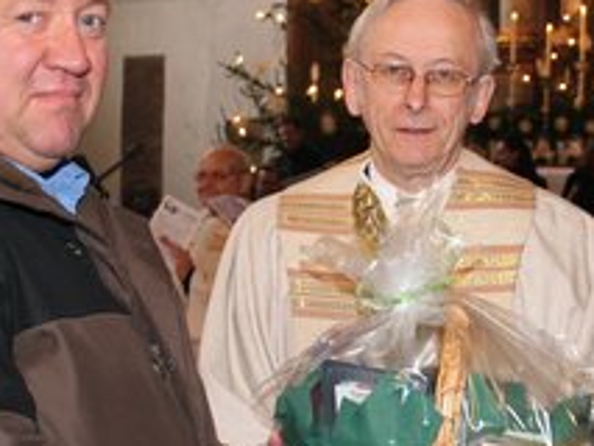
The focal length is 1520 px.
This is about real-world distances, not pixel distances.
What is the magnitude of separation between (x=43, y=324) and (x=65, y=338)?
3 cm

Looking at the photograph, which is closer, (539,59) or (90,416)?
(90,416)

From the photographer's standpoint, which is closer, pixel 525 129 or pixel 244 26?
pixel 525 129

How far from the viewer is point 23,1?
2.01m

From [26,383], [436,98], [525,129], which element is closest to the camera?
[26,383]

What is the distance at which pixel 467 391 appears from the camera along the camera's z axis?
88.1 inches

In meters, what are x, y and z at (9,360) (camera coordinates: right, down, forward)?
(-0.34, 0.17, 1.85)

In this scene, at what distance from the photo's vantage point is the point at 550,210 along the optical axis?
3186 millimetres

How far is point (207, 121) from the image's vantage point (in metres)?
17.4

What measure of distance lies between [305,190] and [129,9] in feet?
51.4

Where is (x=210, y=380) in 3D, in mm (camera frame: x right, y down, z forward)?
(-178, 326, 3159)

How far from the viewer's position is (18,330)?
1890 mm

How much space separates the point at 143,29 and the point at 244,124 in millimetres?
4424

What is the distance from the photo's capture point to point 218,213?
796cm

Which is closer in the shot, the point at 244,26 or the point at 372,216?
the point at 372,216

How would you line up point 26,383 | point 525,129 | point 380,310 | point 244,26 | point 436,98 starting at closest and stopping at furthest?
point 26,383
point 380,310
point 436,98
point 525,129
point 244,26

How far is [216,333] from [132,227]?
953mm

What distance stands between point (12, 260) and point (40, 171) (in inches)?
11.3

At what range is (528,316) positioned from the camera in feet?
10.2

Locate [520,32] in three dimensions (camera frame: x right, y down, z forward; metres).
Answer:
(2.19, -1.87, 14.89)

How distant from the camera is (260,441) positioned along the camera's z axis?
3013 millimetres

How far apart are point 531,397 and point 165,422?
23.0 inches

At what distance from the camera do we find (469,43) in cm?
299
